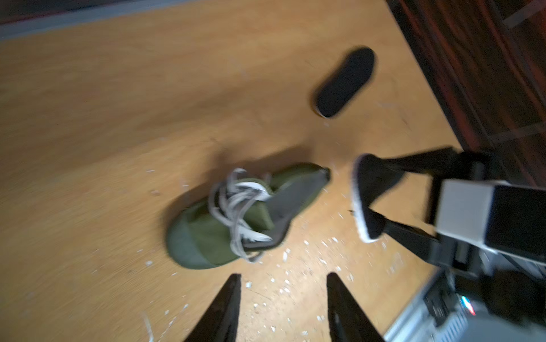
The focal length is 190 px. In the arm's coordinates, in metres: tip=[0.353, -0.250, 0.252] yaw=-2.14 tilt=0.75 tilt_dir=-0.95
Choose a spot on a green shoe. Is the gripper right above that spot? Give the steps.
Green shoe: at (230, 226)
Spot straight below the gripper: (237, 242)
Offset right in the picture: about -0.010 m
Offset up in the picture: about 0.019 m
Picture right, in the arm's axes = (cos(yaw), sin(yaw)) = (cos(-2.14), sin(-2.14)) = (-0.539, -0.842)
Picture up, in the arm's axes = (-sin(yaw), cos(yaw)) = (0.842, -0.539)
Move = offset right * picture right + offset up * picture up = -0.010 * (-0.539, -0.842) + 0.019 * (0.842, -0.539) = (0.021, -0.002) m
Goal = tip + move = (0.353, -0.250) + (0.021, -0.002) = (0.374, -0.252) m
Length of the move = sqrt(0.021^2 + (-0.002)^2) = 0.021 m
Lined up (within 0.02 m)? 0.021 >= 0.02, so no
